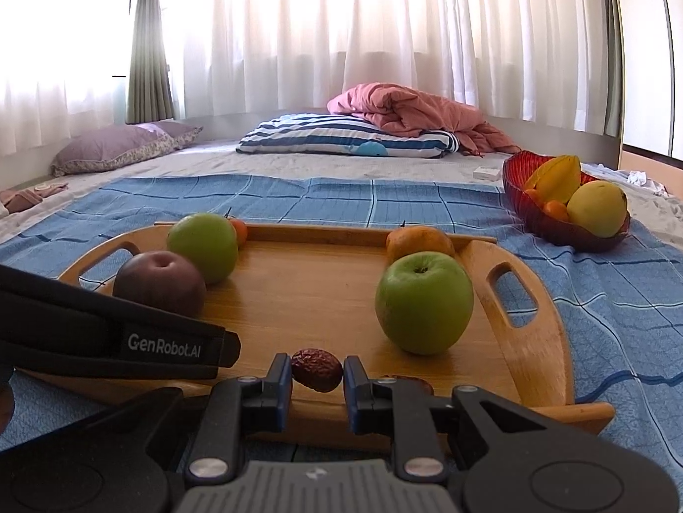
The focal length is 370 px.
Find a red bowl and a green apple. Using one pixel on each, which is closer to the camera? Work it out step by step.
Red bowl: at (518, 168), depth ≈ 49.4 cm
Green apple: at (425, 291), depth ≈ 19.1 cm
Depths: 19.1 < 49.4
Closer to the camera: green apple
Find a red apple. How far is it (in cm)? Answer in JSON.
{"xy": [161, 280], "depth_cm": 21.9}
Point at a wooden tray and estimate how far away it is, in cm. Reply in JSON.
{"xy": [301, 286], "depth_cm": 29.4}
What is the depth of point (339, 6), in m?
1.347
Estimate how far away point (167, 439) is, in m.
0.072
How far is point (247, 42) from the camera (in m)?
1.468
